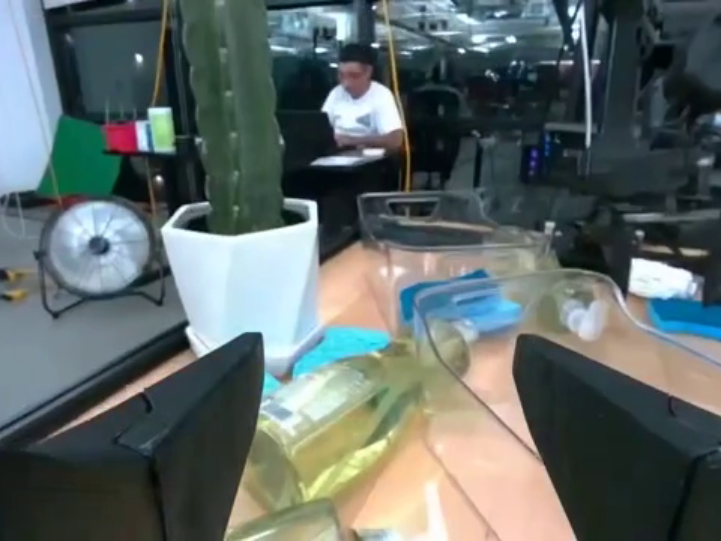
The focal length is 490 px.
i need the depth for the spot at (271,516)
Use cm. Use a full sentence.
In camera coordinates, the spot at (271,516) has a depth of 23.1 cm.
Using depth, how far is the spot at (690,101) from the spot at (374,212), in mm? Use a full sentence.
The spot at (374,212) lies at a distance from the spot at (690,101) of about 404 mm.
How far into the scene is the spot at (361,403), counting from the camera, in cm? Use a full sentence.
Seen from the camera, the spot at (361,403) lies at a depth of 31.9 cm.
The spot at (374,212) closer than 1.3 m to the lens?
Yes.
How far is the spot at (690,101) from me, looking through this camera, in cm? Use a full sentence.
In this image, the depth of the spot at (690,101) is roughly 40.3 cm.
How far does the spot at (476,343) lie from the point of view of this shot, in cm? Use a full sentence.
Along the camera's viewing axis, the spot at (476,343) is 51.5 cm out.
